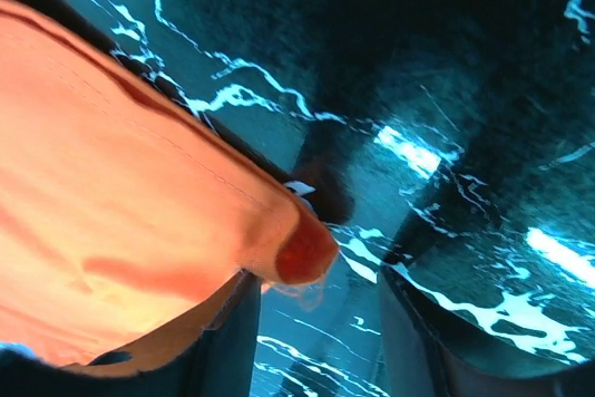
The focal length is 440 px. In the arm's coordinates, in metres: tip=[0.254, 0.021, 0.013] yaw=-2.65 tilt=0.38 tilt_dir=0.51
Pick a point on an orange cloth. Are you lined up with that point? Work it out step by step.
Orange cloth: at (111, 213)
Spot straight below the gripper: (323, 263)
Offset right in the picture ≈ -0.096 m
Offset up in the picture ≈ -0.012 m, after correcting for the viewing angle (in raw pixels, the point is above the landing spot)
Picture right, in the arm's axes = (cos(yaw), sin(yaw)) = (cos(-2.65), sin(-2.65)) = (-0.882, -0.472)
Picture up, in the arm's axes = (-sin(yaw), cos(yaw)) = (0.472, -0.882)
Move = offset right · picture right + offset up · picture up = -0.096 · (-0.882, -0.472) + (-0.012) · (0.472, -0.882) = (0.079, 0.056) m
Goal = tip + move = (0.254, 0.021) + (0.079, 0.056) = (0.333, 0.077) m
Length of the move = √(0.079² + 0.056²) = 0.097 m
Lined up (within 0.02 m)? 0.097 ≥ 0.02, so no
